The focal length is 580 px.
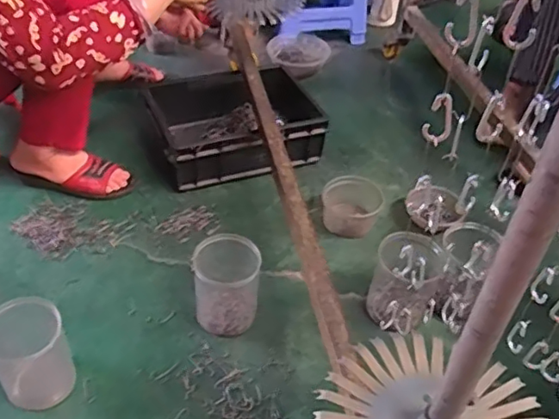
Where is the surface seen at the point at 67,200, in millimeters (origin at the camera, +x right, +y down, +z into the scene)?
(-420, -19, 1135)

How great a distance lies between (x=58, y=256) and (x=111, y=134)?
1.225 feet

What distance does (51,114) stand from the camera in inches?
42.59

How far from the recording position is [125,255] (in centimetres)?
105.0

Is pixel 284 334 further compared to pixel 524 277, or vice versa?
pixel 284 334

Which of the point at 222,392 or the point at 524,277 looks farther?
the point at 222,392

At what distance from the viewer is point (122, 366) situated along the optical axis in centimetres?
86.9

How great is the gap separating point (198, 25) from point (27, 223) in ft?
1.65

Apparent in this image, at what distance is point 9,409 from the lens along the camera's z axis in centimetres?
80.1

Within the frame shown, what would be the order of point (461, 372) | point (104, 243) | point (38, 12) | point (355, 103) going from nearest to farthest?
point (461, 372) → point (38, 12) → point (104, 243) → point (355, 103)

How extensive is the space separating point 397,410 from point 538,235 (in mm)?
263

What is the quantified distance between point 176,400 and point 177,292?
0.21 metres

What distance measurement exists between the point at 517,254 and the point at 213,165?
34.22 inches

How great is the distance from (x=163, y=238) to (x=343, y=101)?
0.61 meters

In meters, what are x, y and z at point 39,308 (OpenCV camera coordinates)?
(-0.332, 0.137, 0.785)

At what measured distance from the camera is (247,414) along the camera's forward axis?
2.691 ft

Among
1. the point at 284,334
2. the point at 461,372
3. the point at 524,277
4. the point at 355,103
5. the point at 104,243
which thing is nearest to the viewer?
the point at 524,277

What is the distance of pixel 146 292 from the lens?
0.98 m

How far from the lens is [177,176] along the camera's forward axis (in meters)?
1.15

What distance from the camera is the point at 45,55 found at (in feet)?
2.72

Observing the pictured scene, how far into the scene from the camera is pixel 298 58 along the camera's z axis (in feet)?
4.98

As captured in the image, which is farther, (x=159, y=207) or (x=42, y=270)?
(x=159, y=207)

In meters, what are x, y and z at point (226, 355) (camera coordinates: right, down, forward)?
(-0.083, 0.231, 0.897)
